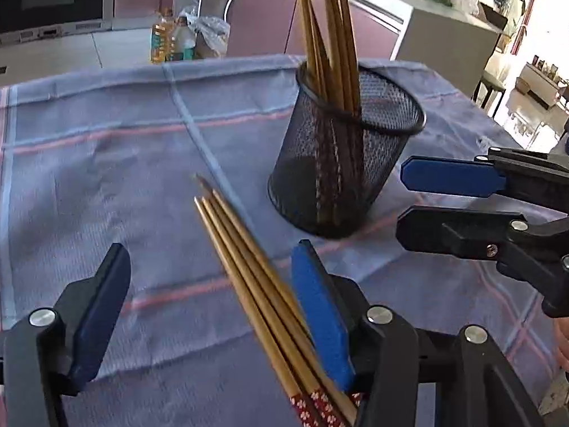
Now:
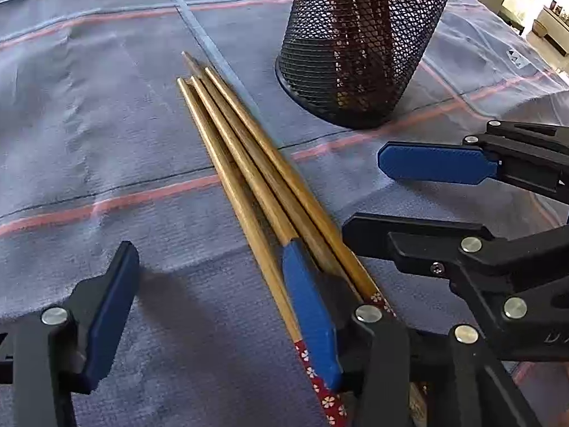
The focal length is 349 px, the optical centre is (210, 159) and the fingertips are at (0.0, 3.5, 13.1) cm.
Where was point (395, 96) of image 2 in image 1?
[363, 211]
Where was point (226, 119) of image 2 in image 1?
[230, 235]
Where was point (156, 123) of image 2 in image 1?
[177, 235]
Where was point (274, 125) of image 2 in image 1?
[266, 240]
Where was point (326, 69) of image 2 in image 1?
[308, 193]
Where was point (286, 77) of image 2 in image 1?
[277, 198]
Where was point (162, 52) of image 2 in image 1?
[177, 171]
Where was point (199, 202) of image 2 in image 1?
[213, 300]
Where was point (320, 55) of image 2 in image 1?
[304, 181]
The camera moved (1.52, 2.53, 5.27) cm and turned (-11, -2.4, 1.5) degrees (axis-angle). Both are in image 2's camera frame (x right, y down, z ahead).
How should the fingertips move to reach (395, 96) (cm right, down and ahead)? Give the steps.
In image 1: (363, 211)
Lens distortion: too large to triangulate
Estimated depth ≈ 17.3 cm
Right of the camera ≈ 10.3 cm
Down from the camera ≈ -3.5 cm
Offset = (right, down, depth) − fingertips = (10.3, -3.5, 17.3) − (0.0, 3.5, 13.1) = (10.3, -7.0, 4.2) cm
Between the fingers? no
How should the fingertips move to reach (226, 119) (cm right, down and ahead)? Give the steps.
In image 1: (230, 235)
Lens distortion: small
Corrected for the turn = (230, 235) rotated by (11, 2.4, -1.5) degrees = (245, 166)
Parallax in y = 166 − 119 = 47 px
Pixels from centre = 166 − 159 = 7 px
Depth = (focal length × move down − pixels from centre × move ahead) ÷ parallax = (349 × 2.53 − 7 × 5.27) ÷ 47 = (882.97 − 36.89) ÷ 47 = 846.08 ÷ 47 = 18.0 cm
Right of the camera = (x − centre x) × depth ÷ focal length = (226 − 210) × 18.0 ÷ 349 = 0.8 cm
Down from the camera = (y − centre y) × depth ÷ focal length = (119 − 159) × 18.0 ÷ 349 = -2.1 cm
Offset = (right, down, depth) − fingertips = (0.8, -2.1, 18.0) − (0.0, 3.5, 13.1) = (0.8, -5.6, 4.9) cm
Between the fingers? no
